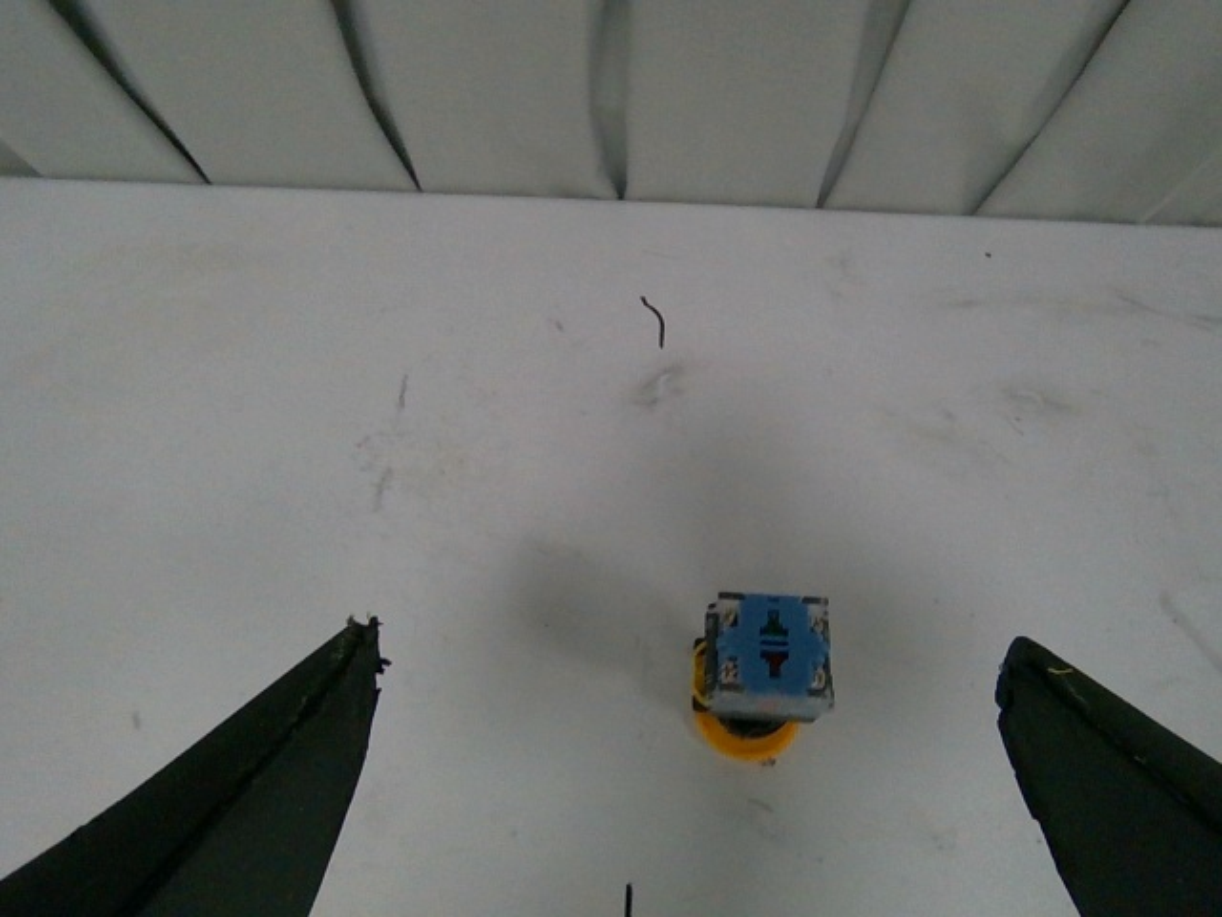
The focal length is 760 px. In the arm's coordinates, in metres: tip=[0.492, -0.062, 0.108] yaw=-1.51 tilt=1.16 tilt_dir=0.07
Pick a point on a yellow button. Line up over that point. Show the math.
Yellow button: at (768, 660)
Spot straight below the gripper: (631, 868)
Gap right in the image ≈ 0.035 m
Gap up in the image ≈ 0.040 m
Image right, in the arm's axes = (cos(yaw), sin(yaw)) = (cos(-1.51), sin(-1.51)) = (0.061, -0.998)
Image up, in the arm's axes = (-sin(yaw), cos(yaw)) = (0.998, 0.061)
Move = gap right * image right + gap up * image up = 0.035 * (0.061, -0.998) + 0.040 * (0.998, 0.061) = (0.042, -0.032) m
New position = tip + move = (0.492, -0.062) + (0.042, -0.032) = (0.534, -0.094) m
Distance to move = sqrt(0.042^2 + (-0.032)^2) = 0.053 m
Lined up already (within 0.02 m)? 0.053 >= 0.02, so no
